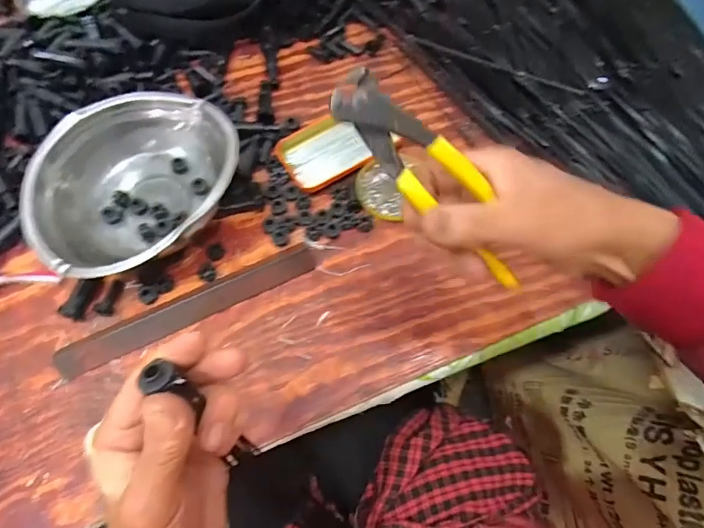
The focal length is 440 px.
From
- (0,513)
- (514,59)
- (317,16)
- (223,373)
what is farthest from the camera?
(317,16)

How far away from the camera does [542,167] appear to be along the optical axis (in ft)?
0.821

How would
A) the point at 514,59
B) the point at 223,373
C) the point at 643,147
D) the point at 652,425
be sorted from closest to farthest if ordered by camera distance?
the point at 223,373 → the point at 643,147 → the point at 514,59 → the point at 652,425

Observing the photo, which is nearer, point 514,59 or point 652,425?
point 514,59

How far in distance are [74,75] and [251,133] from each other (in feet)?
0.831

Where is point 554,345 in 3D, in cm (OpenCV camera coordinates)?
(47.6, 19.1, 103.1)

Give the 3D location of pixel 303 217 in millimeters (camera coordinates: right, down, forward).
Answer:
(-53, -51, 483)

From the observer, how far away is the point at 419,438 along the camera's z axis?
0.505 metres

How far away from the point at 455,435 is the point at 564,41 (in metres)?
0.495

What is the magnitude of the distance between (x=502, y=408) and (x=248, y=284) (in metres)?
0.817

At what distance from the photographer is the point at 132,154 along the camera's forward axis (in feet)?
1.628

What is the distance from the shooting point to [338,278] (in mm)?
464

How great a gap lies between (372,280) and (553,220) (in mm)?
241

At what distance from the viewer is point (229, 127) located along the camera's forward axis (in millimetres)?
452

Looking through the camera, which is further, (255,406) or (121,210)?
(121,210)

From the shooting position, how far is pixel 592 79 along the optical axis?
0.519m

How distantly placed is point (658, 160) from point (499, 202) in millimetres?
352

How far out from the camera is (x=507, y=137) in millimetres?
523

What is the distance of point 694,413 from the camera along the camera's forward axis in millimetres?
503

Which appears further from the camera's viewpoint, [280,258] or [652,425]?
[652,425]

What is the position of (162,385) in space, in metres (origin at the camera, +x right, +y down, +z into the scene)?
(-0.091, 0.058, 0.210)

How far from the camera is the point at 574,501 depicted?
2.752ft

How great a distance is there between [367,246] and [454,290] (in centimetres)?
10.3
